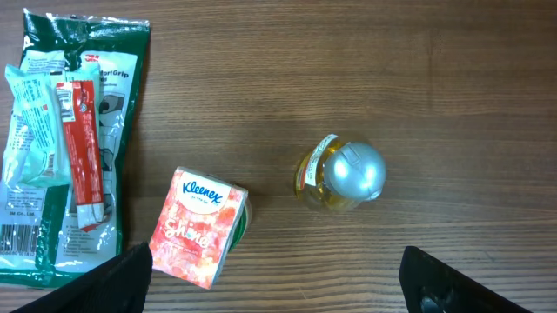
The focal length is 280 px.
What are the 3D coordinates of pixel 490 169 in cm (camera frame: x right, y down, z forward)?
(24.0, 1.5, 31.2)

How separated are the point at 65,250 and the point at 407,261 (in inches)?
13.31

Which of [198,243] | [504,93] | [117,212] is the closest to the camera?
[198,243]

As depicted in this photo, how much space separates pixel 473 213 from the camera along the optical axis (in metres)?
0.308

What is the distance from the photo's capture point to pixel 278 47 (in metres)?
0.326

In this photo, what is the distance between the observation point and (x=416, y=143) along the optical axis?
31.5 cm

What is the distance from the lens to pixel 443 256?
0.999ft

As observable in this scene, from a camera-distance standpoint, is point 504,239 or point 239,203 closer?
point 239,203

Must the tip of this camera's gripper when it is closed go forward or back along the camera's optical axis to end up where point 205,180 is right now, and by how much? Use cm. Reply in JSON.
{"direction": "forward", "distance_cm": 10.8}

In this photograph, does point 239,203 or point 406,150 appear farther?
point 406,150

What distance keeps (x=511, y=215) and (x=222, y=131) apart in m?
0.333

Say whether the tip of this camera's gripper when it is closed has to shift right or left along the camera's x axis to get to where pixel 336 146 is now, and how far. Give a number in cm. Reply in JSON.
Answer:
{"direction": "right", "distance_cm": 3.7}

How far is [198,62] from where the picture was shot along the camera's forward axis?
12.79 inches

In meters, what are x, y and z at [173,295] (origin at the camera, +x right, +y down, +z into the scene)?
(-0.110, 0.150, 0.302)

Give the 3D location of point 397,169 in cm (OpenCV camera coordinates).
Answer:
(13.5, 1.4, 31.3)

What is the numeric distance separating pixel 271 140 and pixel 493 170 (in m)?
0.250

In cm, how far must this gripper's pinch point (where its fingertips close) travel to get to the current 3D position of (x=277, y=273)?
22.8

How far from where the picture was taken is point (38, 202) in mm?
295

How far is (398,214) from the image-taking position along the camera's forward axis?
30.9 cm

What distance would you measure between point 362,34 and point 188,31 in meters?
0.203

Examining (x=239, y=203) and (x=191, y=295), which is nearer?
(x=239, y=203)

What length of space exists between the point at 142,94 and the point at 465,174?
37.6cm

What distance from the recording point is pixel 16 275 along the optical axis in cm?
28.8

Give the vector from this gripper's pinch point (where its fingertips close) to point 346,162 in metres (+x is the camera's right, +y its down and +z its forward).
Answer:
(0.038, -0.032, 0.053)

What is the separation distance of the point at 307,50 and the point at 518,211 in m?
0.295

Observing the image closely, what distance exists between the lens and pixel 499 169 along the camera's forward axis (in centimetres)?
31.2

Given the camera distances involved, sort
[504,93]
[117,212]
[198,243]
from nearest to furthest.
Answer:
[198,243] < [117,212] < [504,93]
